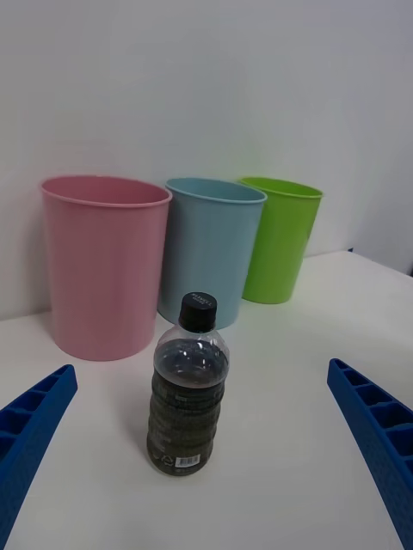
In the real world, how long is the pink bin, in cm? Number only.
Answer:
26.9
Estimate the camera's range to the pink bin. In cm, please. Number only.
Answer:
40.9
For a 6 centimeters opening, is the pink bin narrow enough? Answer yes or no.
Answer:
no
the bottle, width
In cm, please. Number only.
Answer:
6.5
